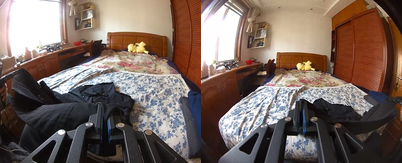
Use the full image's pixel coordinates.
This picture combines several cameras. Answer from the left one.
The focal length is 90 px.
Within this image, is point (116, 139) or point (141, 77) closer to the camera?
point (116, 139)

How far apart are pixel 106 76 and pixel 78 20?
2.12m

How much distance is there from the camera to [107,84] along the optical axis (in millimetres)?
691

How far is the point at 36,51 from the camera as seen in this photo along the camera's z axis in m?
1.25

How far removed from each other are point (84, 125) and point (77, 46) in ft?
6.91

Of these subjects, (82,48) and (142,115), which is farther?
(82,48)

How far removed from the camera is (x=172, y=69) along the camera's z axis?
781 mm

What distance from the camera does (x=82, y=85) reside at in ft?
2.43

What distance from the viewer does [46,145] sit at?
0.04 m

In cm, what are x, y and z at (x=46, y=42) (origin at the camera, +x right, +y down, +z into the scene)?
(-123.0, -88.7, 160.1)

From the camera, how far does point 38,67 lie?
113.8 cm

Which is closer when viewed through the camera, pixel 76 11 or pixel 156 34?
pixel 156 34

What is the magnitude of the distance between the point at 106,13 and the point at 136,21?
30.96 inches

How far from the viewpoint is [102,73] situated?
0.94 meters

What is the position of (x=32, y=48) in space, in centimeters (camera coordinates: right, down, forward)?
(-129.8, -62.4, 124.6)

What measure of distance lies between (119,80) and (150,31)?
1721mm

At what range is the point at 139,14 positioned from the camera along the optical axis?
4.947ft
